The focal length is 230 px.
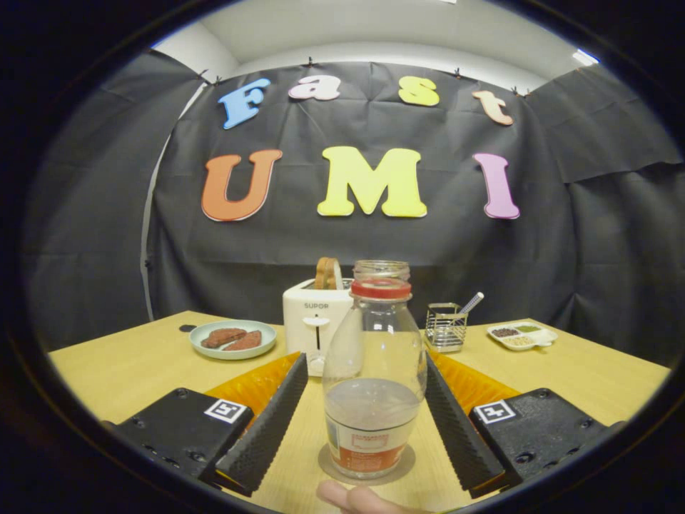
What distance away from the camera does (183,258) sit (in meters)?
0.716

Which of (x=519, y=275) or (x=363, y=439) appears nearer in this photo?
(x=363, y=439)

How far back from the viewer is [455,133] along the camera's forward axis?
723 millimetres

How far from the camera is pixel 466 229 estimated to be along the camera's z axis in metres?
0.666

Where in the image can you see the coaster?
[329, 467]

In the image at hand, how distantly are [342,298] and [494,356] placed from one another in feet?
1.085

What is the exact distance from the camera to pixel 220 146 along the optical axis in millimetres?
767

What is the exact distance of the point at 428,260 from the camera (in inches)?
26.13

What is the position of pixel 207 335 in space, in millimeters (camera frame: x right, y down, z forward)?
(-307, 197, 435)

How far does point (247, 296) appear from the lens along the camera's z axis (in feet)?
2.259

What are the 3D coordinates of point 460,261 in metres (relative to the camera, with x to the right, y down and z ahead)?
(0.365, 0.014, 0.661)

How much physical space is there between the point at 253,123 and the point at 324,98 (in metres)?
0.313

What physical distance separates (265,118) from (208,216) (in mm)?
514

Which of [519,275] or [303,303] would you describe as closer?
[303,303]

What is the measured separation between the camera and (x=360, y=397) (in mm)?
96

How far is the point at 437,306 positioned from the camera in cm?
50.3

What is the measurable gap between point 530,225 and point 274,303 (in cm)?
95.2

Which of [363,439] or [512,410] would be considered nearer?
[512,410]
